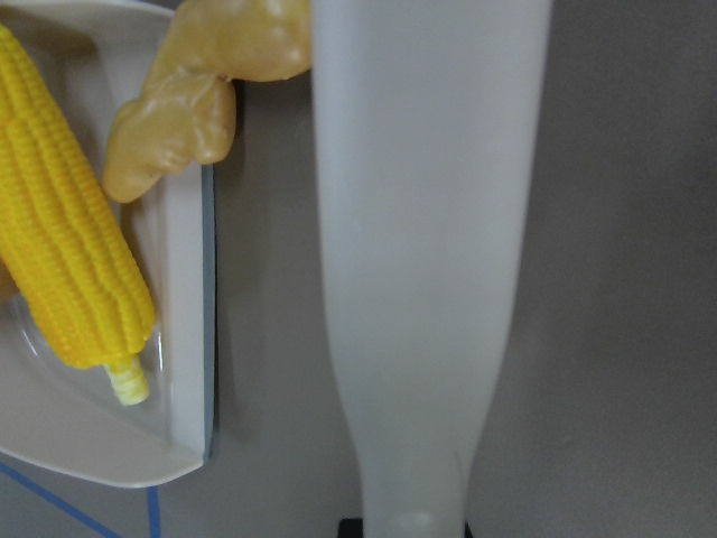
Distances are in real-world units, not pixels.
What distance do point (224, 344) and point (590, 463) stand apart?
0.577 ft

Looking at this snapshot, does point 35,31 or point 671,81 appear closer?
point 671,81

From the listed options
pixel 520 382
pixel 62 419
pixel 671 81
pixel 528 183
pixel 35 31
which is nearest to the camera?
pixel 671 81

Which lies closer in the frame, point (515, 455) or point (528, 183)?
point (528, 183)

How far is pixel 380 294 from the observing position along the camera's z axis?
16.8 centimetres

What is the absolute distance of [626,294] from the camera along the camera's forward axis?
175 mm

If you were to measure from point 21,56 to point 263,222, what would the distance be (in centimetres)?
11.8

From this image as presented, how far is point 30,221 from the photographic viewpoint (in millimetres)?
214

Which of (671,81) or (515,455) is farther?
(515,455)

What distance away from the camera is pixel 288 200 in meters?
0.223

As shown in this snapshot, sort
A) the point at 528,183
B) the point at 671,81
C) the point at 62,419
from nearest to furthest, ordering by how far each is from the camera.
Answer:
the point at 671,81 → the point at 528,183 → the point at 62,419

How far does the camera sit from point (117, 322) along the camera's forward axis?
23.9 cm

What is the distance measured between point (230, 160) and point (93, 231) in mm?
68

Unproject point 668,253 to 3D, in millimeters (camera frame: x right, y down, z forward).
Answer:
(99, -4, 166)

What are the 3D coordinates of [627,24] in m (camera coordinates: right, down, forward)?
(0.080, -0.073, 0.154)

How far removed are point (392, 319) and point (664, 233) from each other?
0.299 ft

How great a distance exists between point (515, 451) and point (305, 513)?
0.412 ft

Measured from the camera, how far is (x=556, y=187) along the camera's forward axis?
17.5cm

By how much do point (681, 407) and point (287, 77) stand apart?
0.593 ft

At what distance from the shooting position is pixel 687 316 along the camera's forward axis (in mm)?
169

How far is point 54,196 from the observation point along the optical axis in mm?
217

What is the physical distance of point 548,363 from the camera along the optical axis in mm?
193

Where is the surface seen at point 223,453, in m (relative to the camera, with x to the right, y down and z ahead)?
(-0.077, 0.104, 0.291)
